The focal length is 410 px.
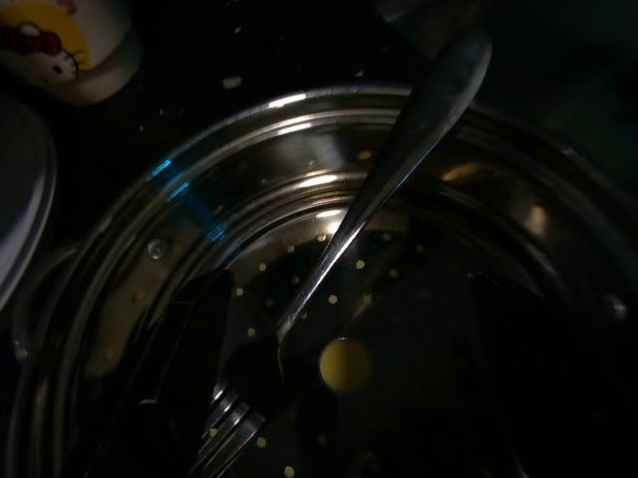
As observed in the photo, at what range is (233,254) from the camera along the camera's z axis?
18.9 cm

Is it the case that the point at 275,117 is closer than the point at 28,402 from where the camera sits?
No

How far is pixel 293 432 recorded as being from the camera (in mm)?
163

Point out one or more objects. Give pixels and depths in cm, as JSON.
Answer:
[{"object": "fork", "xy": [370, 210], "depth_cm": 13.4}]

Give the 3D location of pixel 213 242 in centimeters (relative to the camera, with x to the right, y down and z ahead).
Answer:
(-4.8, 0.3, 18.4)

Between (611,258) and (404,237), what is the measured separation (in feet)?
0.26

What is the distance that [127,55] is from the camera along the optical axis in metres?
0.28

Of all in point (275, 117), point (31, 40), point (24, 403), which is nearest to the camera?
point (24, 403)

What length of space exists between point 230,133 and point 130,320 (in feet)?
0.29

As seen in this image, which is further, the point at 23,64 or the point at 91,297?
the point at 23,64

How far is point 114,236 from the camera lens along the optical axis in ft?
0.53

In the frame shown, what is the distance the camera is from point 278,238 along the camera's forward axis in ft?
0.64

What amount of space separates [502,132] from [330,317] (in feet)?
0.33

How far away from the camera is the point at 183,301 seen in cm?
9.0

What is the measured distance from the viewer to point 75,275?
0.497ft

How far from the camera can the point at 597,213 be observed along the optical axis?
0.13m

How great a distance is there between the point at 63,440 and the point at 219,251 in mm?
89

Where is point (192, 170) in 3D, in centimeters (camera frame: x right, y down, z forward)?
(-5.4, -2.8, 17.3)
